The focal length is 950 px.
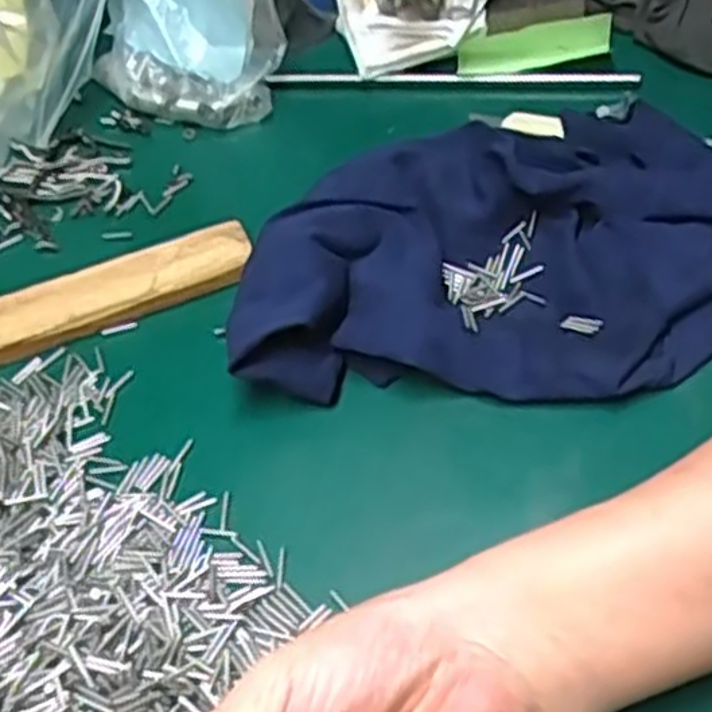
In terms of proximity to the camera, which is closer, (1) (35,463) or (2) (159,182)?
(1) (35,463)

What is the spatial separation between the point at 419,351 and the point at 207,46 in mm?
287

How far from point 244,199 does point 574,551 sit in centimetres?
34.2

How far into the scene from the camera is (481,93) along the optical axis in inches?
22.65

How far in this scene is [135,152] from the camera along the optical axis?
1.886 feet

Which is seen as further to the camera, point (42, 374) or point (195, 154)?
point (195, 154)

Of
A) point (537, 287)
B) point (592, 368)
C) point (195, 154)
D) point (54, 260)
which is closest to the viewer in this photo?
point (592, 368)

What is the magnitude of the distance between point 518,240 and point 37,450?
0.245 metres

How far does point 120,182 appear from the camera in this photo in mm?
559

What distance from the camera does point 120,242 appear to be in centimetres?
52.8

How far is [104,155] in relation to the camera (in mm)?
575

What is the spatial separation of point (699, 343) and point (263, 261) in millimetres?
202

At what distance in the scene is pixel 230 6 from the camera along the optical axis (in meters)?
0.585

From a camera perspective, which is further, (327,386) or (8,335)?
(8,335)

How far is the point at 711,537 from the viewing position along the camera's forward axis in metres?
0.295

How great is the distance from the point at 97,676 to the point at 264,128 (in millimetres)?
346

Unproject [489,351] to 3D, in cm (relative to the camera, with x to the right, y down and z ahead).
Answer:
(6.0, -0.2, 42.6)

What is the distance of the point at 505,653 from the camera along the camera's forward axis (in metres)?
0.280

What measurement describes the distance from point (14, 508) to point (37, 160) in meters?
0.252

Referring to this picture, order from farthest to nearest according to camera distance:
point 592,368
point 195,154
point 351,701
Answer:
point 195,154, point 592,368, point 351,701

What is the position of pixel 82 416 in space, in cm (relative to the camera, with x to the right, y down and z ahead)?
(-12.5, 2.7, 44.7)

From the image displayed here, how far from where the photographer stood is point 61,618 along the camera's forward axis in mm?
364

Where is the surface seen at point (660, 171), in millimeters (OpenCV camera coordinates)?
(148, -90, 447)
